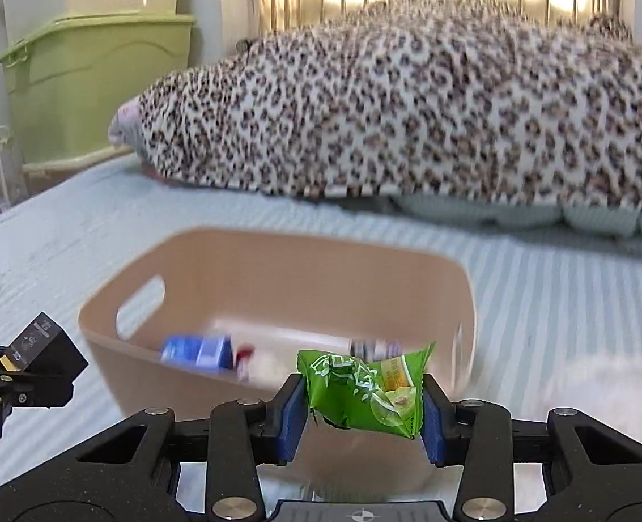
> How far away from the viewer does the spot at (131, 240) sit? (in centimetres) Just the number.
68
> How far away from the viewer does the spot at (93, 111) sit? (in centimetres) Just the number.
113
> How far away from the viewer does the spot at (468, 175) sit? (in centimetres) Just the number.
63
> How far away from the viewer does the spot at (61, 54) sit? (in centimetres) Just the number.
96
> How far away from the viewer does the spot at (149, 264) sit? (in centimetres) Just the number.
39
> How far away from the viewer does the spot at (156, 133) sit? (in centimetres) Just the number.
91
